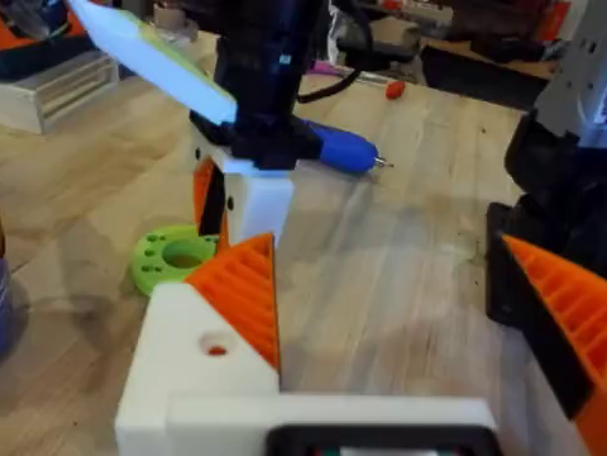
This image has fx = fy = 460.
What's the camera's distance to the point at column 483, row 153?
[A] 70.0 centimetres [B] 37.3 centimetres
[A]
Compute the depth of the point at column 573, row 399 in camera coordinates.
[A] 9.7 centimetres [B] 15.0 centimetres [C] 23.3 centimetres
[B]
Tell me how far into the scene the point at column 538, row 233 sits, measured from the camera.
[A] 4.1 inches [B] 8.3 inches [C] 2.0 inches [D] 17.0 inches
[D]
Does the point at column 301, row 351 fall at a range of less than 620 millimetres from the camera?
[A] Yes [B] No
[A]
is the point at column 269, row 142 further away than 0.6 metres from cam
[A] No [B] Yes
[A]
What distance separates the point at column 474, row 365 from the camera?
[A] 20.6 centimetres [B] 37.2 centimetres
[B]
